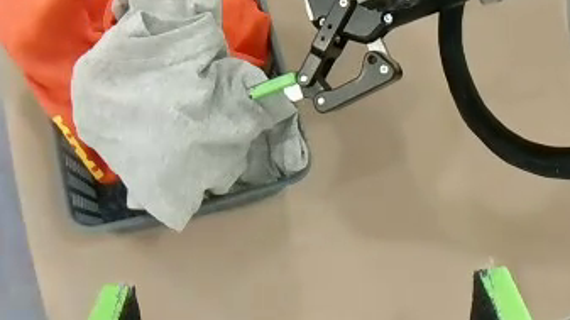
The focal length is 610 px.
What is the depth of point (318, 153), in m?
0.67
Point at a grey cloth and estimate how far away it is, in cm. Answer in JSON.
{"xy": [163, 109], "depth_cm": 44.2}
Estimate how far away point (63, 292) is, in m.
0.59
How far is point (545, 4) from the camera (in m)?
0.77
